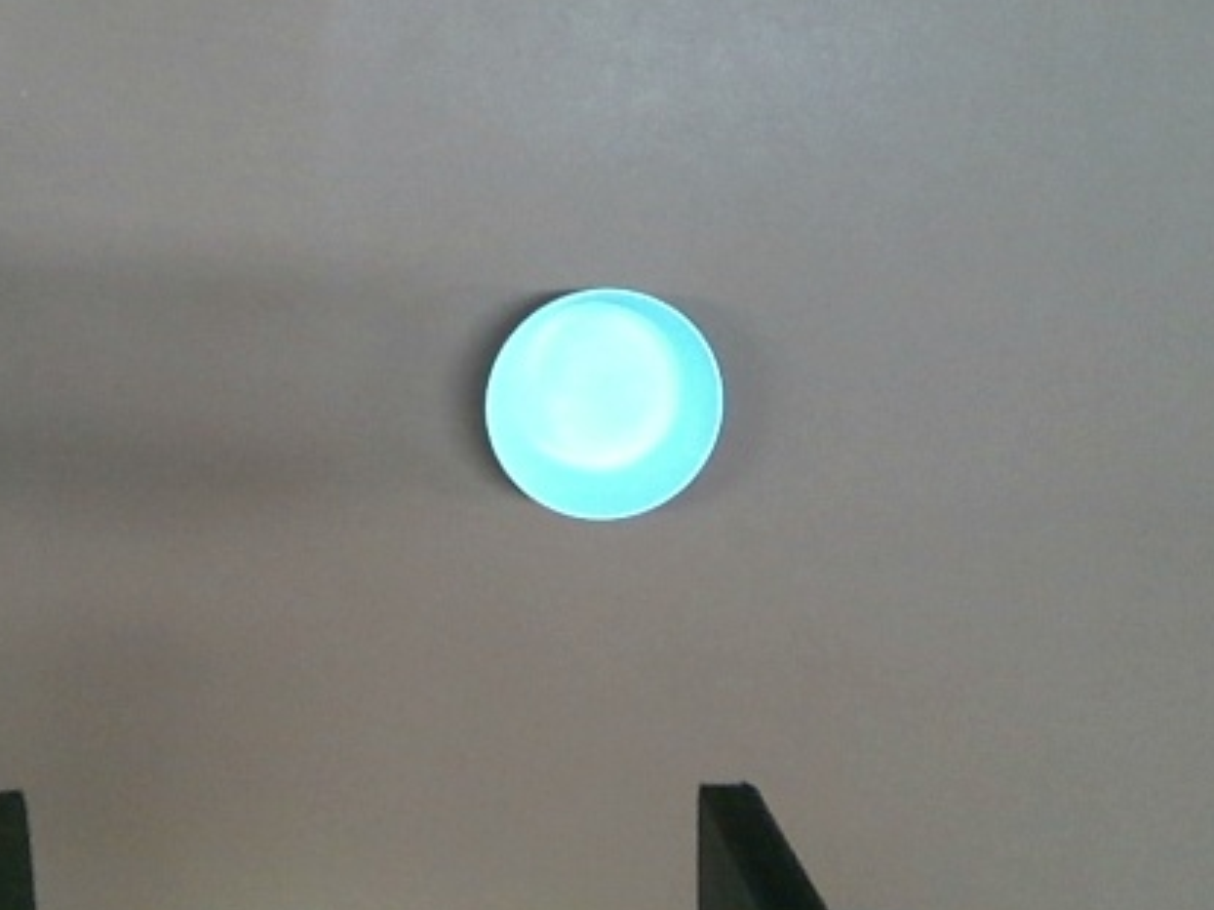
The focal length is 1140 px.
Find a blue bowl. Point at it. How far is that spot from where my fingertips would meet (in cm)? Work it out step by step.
Where the fingertips would meet: at (365, 806), depth ~ 16.4 cm
Blue bowl: at (604, 402), depth ~ 60.4 cm
Forward = object depth - fingertip depth = 60.4 - 16.4 = 44.0 cm
Right of the fingertips ~ 9.8 cm
Down from the fingertips ~ -5.5 cm
Distance = sqrt(forward**2 + right**2 + down**2) = sqrt(44.0**2 + 9.8**2 + (-5.5)**2) = 45.4 cm
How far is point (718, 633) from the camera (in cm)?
63.6
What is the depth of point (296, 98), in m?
0.574
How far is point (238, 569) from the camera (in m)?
0.631
